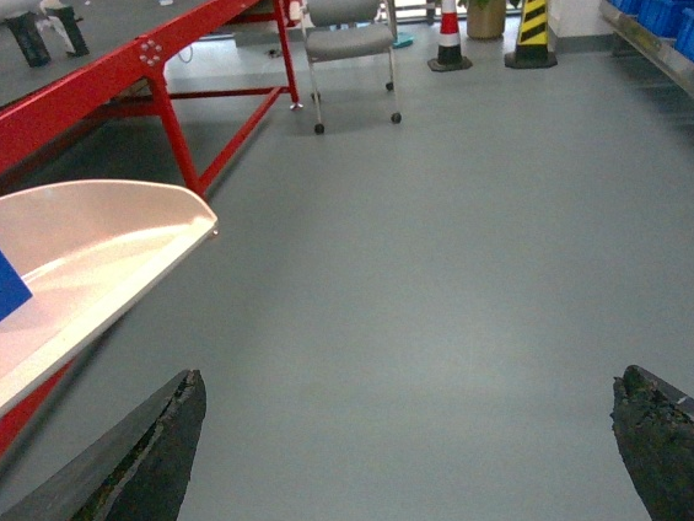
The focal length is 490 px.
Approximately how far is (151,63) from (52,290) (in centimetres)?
145.5

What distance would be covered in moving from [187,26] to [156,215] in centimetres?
168.2

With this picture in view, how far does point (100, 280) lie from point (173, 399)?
288 mm

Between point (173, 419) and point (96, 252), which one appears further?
point (96, 252)

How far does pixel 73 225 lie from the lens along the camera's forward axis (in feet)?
1.248

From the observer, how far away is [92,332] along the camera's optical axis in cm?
27.9

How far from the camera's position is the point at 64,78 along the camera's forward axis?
126.4cm

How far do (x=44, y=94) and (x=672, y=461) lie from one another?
141.2 cm

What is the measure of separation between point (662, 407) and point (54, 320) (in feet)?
1.087

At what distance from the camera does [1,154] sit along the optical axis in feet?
3.535

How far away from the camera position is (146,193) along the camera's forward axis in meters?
0.374

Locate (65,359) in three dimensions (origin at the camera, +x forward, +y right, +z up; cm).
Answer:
(26.9, -15.3, -5.4)

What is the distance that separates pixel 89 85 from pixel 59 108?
0.136m

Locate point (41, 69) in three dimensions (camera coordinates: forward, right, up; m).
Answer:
(1.361, -0.843, 0.528)

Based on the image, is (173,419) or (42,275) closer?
(173,419)

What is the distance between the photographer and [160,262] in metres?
0.320

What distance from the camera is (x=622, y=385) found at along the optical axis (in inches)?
3.70

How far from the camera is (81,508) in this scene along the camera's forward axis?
0.213 feet

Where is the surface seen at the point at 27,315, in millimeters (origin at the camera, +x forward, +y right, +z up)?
(323, -208, -36)

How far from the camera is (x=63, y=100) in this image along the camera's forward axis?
48.18 inches
